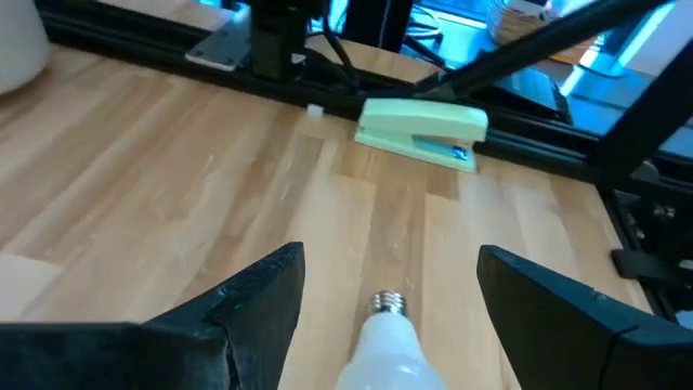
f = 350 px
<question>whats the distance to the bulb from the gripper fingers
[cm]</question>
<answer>about 7.6 cm</answer>
